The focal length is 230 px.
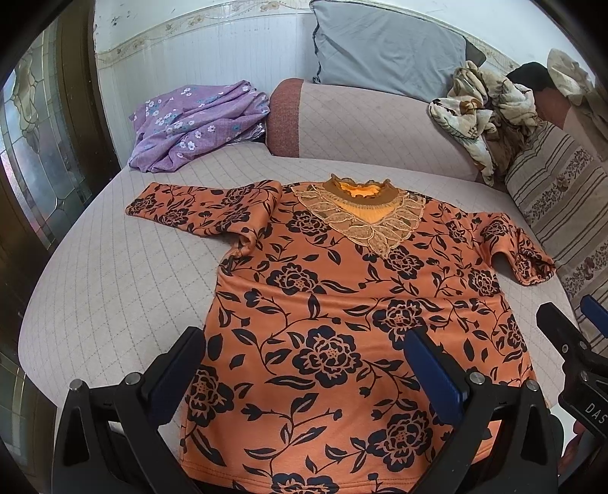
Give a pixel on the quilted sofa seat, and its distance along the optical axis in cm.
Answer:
(114, 266), 32.8 cm

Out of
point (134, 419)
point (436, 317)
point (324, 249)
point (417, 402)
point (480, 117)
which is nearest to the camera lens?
point (134, 419)

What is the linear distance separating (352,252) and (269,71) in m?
0.84

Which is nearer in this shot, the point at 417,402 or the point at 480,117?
the point at 417,402

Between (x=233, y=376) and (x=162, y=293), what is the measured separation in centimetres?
16.9

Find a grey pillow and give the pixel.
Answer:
[388,46]

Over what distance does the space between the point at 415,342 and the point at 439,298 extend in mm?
257

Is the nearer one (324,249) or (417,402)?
(417,402)

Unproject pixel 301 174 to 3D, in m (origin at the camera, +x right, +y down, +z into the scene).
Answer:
(-0.007, -0.212, 0.559)

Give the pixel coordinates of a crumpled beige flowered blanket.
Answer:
(486,114)

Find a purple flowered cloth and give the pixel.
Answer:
(198, 122)

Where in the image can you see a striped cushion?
[562,213]

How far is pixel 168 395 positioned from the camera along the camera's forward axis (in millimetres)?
66

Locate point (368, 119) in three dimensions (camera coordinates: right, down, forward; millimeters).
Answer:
(194, -422, 594)

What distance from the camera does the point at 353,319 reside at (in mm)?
282

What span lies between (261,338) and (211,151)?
0.60m

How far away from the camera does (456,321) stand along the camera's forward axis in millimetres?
283

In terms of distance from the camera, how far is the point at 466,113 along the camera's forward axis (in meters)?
0.54

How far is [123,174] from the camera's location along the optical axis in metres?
0.57

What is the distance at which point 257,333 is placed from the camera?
0.27 metres

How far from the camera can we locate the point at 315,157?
2.171 ft

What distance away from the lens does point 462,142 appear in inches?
22.40
